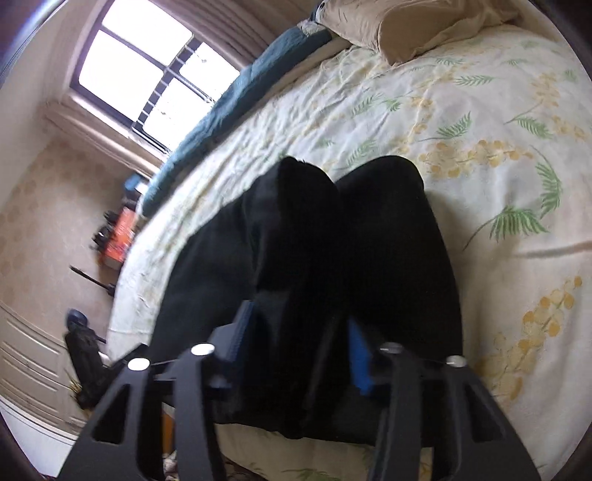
The spot at pixel [150, 211] is more remote from the camera than the spot at pixel [281, 142] by seven hundred fifty-four millimetres.
Seen from the camera, the spot at pixel [473, 114] lies at a depth of one hundred thirty-four millimetres.
The Euclidean distance from the spot at pixel [416, 117] to the spot at pixel [150, 211] measures one thousand four hundred seven millimetres.
For the black pants @ [333, 240] versus the spot at pixel [133, 312], the deeper object is the spot at pixel [133, 312].
